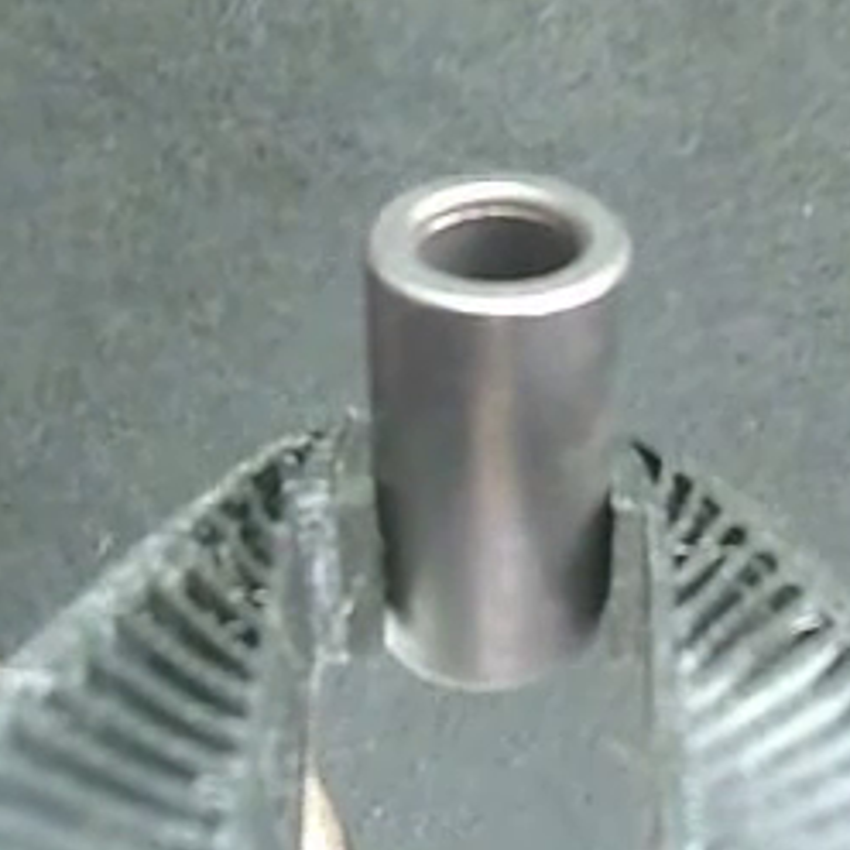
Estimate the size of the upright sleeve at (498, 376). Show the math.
True size ≈ 4.2 cm
Opposite edges: (498, 176), (498, 690)
Size in the image = 690 - 176 = 514 px
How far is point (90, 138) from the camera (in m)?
0.215
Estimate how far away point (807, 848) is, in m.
0.086
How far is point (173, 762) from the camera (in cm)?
9.2
